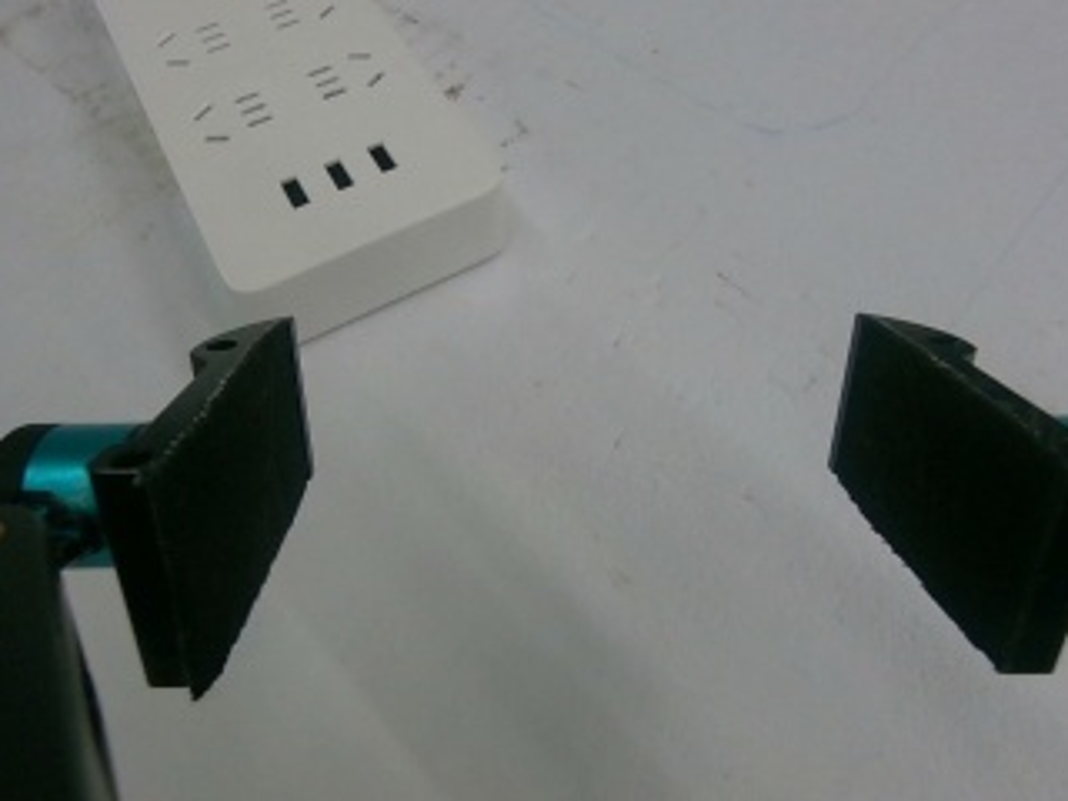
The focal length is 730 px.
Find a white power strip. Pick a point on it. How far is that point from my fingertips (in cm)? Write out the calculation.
Where the fingertips would meet: at (570, 442), depth ≈ 11.2 cm
White power strip: at (335, 165), depth ≈ 21.6 cm
Ahead = object depth - fingertip depth = 21.6 - 11.2 = 10.4 cm
Right of the fingertips ≈ -6.2 cm
Down from the fingertips ≈ -7.6 cm
Total distance = √(ahead² + right² + down²) = √(10.4² + (-6.2)² + (-7.6)²) = 14.3 cm
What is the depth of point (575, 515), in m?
0.193
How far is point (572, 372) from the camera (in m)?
0.215
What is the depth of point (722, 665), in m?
0.174
